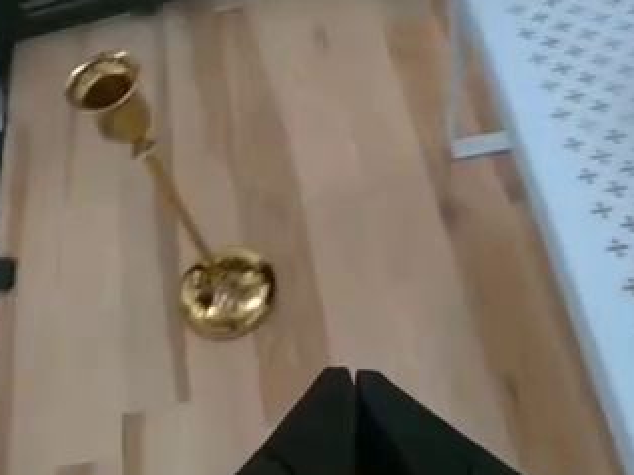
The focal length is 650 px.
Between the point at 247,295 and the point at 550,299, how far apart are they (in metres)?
0.18

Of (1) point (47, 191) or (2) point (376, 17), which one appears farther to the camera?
(2) point (376, 17)

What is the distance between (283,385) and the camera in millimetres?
388

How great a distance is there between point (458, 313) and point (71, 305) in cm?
25.9

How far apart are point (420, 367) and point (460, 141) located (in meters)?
0.17

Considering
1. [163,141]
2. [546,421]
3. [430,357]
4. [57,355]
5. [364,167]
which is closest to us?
[546,421]

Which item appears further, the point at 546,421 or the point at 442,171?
the point at 442,171

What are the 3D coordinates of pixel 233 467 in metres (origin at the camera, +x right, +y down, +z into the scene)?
(-0.048, 0.133, 0.365)

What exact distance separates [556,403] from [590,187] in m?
0.16

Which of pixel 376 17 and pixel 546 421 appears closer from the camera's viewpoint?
pixel 546 421

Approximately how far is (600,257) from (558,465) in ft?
0.53

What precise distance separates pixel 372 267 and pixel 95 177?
0.23m

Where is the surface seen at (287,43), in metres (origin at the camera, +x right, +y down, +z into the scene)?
(-0.024, -0.158, 0.545)

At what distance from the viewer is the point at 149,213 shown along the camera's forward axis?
1.554ft

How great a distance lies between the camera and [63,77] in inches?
22.42

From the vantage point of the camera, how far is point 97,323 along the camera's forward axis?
16.97 inches

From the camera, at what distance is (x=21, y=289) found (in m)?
0.46

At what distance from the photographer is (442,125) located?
1.555 ft

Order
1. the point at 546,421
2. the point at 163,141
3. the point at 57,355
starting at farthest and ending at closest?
the point at 163,141
the point at 57,355
the point at 546,421

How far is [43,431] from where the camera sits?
395 mm

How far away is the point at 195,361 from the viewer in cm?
40.5

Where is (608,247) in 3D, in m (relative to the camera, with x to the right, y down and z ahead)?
(0.102, 0.004, 0.232)

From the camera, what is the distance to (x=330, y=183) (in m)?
0.46
